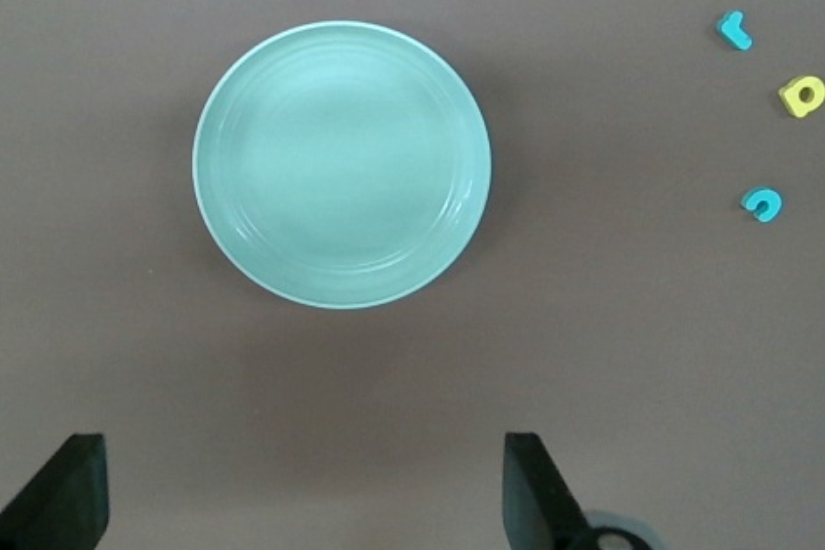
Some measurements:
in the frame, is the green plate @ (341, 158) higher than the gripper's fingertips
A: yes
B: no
A: yes

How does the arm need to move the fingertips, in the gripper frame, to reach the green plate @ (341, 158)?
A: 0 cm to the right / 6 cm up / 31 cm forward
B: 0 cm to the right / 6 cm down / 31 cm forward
A: 0 cm to the right / 6 cm up / 31 cm forward

